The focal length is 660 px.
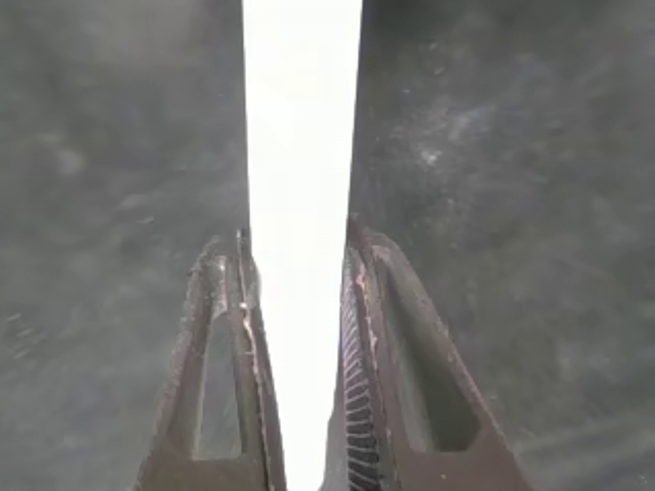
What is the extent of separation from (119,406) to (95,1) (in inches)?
4.29

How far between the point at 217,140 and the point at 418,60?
48 mm

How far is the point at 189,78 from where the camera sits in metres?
0.14

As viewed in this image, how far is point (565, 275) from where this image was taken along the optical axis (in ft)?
0.64

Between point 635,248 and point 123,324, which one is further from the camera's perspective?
point 635,248

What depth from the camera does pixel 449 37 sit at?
0.15 meters

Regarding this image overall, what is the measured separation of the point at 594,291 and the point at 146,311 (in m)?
0.13

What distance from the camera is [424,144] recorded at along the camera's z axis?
0.533 ft

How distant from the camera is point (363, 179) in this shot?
0.16m

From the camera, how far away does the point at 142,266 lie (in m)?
0.16

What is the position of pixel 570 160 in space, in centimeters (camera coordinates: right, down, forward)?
(6.0, -2.1, 17.5)

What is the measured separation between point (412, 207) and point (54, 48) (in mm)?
92

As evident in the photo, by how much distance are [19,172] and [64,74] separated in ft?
0.08

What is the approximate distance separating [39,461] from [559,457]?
0.17m

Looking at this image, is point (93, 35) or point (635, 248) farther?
point (635, 248)

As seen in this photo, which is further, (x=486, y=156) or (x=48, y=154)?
(x=486, y=156)

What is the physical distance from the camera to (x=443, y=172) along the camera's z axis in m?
0.17

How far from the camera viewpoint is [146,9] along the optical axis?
0.429 feet

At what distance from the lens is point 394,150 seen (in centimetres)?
16.1

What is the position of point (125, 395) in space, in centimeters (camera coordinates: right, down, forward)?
(-5.7, 4.2, 17.9)

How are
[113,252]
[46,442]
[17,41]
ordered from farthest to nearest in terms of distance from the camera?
[46,442] → [113,252] → [17,41]

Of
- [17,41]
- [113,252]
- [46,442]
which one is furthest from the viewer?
[46,442]

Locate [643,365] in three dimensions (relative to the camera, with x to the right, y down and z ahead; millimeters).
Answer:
(99, 38, 223)
